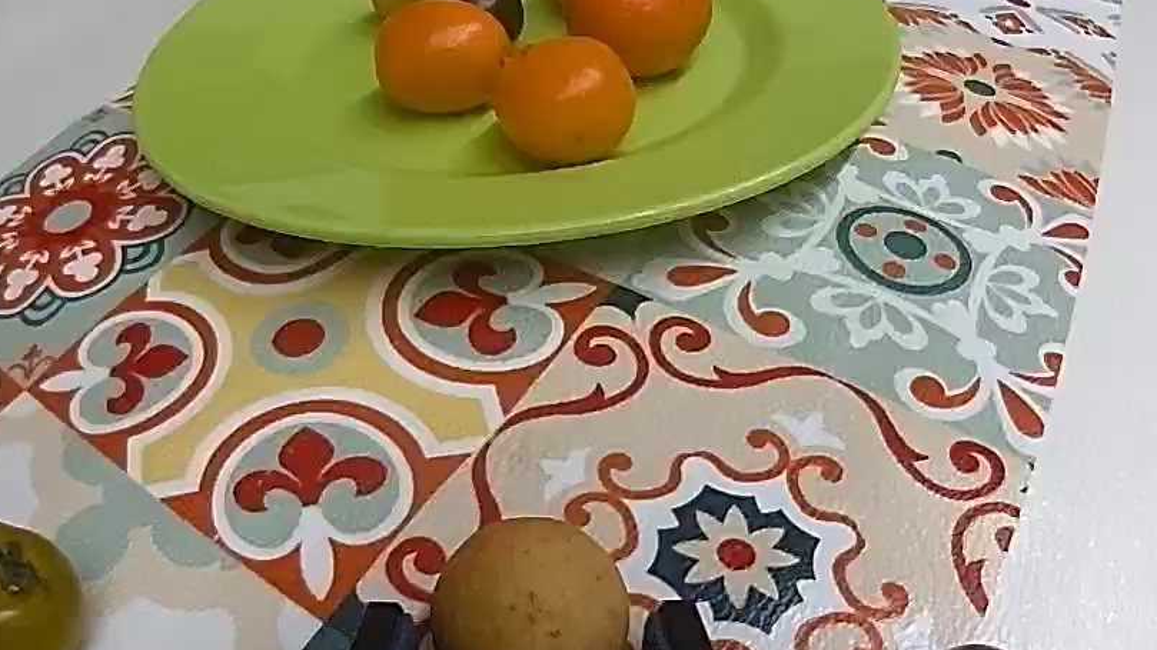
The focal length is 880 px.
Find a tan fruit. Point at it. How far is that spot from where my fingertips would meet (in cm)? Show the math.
Where the fingertips would meet: at (537, 631), depth ≈ 12.9 cm
Tan fruit: at (532, 622), depth ≈ 11.2 cm
Ahead = object depth − fingertip depth = 11.2 − 12.9 = -1.7 cm
Right of the fingertips ≈ -0.1 cm
Down from the fingertips ≈ -0.6 cm
Straight-line distance = √(ahead² + right² + down²) = √((-1.7)² + (-0.1)² + (-0.6)²) = 1.8 cm
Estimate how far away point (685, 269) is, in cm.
18.8
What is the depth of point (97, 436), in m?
0.169
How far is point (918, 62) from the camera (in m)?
0.246
